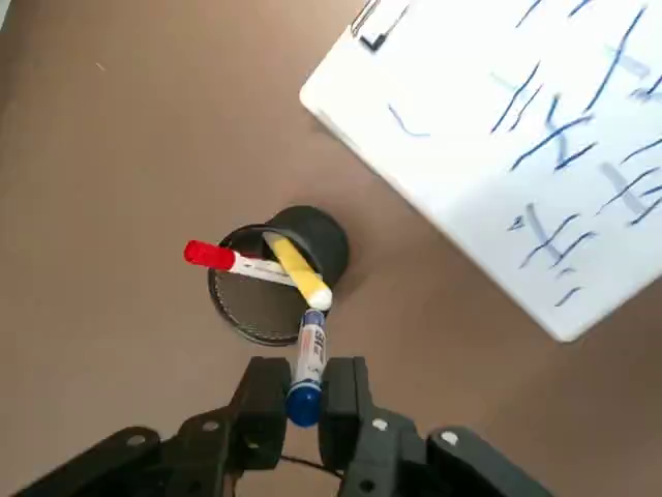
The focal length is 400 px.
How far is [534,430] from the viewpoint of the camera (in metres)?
0.37

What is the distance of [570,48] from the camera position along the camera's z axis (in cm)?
28.1

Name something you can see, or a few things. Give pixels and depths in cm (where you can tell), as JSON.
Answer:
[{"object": "red-topped pen", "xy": [222, 258], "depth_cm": 26.5}, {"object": "black pen cup", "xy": [271, 285], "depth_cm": 29.7}, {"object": "blue pen", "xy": [311, 343]}, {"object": "clip", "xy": [367, 25], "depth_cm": 30.0}]

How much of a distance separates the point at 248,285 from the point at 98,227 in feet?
0.70

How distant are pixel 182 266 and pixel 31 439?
35.3 centimetres

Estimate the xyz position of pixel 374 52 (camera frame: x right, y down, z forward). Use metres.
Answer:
(0.031, -0.154, 0.305)

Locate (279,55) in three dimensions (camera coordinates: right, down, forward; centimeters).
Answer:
(-4.4, -16.0, 32.4)

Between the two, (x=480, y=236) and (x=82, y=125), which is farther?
(x=82, y=125)

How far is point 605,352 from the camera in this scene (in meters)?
0.34

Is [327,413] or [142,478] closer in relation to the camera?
[142,478]

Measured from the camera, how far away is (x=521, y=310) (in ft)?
1.12

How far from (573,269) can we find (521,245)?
45mm

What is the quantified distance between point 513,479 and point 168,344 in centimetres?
41.0

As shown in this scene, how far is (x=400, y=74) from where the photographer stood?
306 millimetres

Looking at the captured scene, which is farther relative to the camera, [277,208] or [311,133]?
[277,208]

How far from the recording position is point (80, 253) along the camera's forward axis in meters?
0.42

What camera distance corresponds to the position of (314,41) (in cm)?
31.5

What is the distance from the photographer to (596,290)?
32.2 cm
